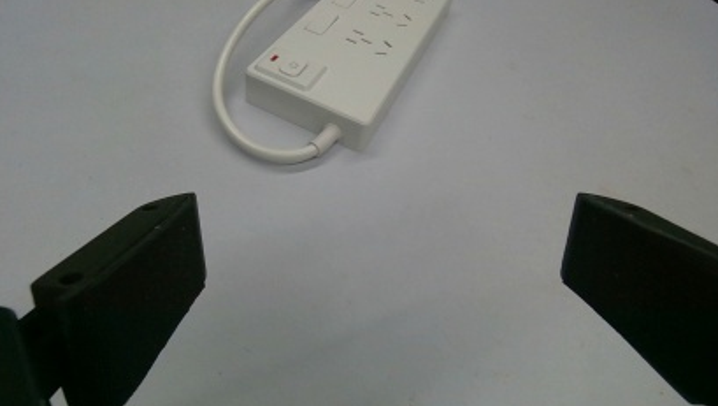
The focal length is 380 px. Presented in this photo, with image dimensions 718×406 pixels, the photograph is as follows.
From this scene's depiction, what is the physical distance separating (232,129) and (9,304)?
13.2 cm

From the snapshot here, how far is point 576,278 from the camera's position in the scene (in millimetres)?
91

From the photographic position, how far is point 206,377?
161mm

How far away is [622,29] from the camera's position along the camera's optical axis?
405 millimetres

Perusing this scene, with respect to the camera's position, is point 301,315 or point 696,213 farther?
point 696,213

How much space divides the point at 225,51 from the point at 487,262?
0.211m

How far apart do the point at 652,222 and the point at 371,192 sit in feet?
0.531

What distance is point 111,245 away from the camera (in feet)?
0.225

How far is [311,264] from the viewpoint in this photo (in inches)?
7.78

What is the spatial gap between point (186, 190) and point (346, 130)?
3.89 inches

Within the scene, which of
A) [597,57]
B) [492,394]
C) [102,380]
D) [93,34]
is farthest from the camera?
[597,57]

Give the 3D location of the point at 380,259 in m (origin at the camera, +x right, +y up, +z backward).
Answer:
(0.011, -0.030, -0.206)

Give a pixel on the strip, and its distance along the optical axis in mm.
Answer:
[351,64], 256 mm

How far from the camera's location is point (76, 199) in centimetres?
19.5

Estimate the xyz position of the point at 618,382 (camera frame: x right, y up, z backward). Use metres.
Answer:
(0.131, -0.090, -0.190)

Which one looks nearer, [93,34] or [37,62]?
[37,62]

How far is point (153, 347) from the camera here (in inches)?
2.86

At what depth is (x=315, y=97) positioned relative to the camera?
0.232 m
